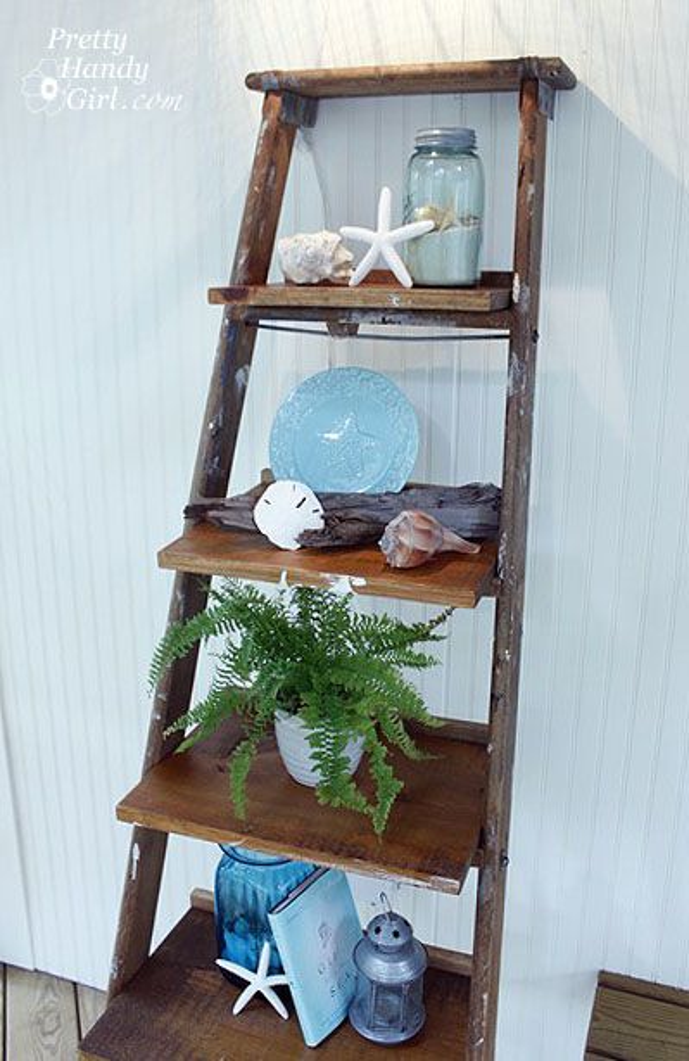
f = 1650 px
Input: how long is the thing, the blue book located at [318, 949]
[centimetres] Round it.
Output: 21cm
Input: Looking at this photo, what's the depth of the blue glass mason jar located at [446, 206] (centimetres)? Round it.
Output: 184cm
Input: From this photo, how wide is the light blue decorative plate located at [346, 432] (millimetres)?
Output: 177mm
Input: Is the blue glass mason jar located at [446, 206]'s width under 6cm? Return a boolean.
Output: False
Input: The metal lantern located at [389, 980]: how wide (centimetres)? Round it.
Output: 8cm
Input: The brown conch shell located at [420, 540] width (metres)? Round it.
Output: 0.06m
